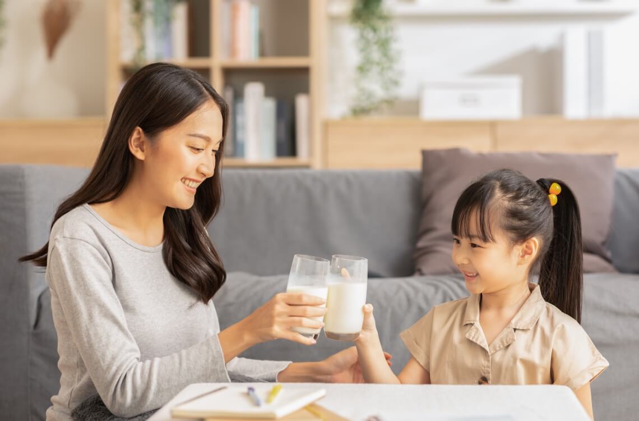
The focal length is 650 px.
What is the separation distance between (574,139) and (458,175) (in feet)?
4.39

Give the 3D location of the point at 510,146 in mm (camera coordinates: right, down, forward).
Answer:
(963, -320, 3285)

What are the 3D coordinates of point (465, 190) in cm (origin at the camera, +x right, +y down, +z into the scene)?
(28, -4, 124)

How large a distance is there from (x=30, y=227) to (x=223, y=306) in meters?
0.57

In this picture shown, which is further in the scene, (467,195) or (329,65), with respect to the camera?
(329,65)

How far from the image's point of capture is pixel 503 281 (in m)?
1.20

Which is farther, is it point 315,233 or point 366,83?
point 366,83

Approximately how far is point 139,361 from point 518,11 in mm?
3151

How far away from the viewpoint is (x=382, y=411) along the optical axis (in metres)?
0.79

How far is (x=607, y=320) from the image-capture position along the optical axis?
1.74 meters

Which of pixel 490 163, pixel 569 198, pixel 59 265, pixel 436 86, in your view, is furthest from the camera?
pixel 436 86

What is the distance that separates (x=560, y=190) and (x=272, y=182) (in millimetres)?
1215

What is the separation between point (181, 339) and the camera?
1243mm

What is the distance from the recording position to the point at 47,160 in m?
3.52

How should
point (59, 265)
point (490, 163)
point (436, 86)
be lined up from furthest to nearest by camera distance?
point (436, 86) > point (490, 163) > point (59, 265)

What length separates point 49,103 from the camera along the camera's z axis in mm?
3646

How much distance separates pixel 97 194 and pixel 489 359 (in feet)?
2.56

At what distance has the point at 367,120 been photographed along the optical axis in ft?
11.0

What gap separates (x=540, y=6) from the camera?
352 cm

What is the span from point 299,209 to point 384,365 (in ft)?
3.74

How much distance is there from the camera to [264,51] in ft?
12.3

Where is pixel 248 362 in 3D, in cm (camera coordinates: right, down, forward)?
(-15, 32, 138)

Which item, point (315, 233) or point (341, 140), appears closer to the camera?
point (315, 233)
